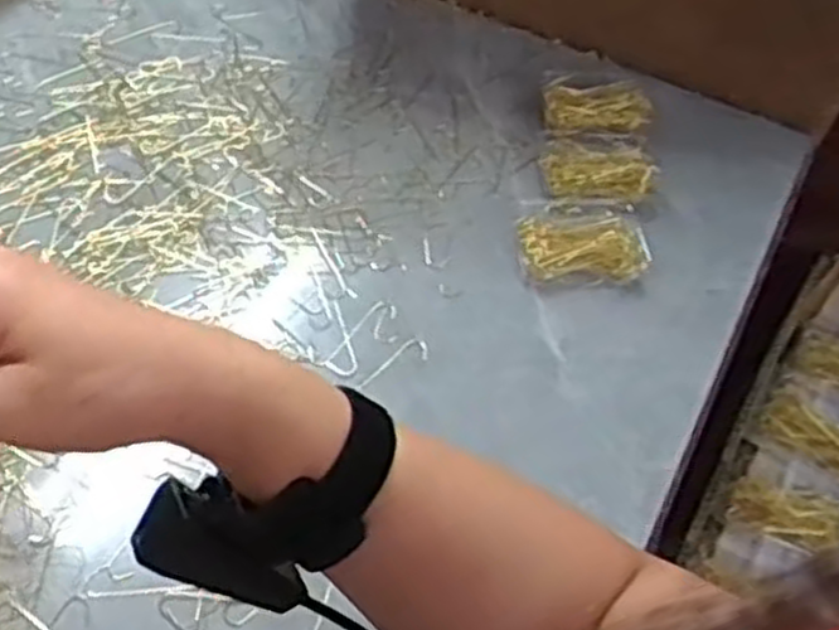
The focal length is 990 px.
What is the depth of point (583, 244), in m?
0.608
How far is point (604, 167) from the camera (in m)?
0.655
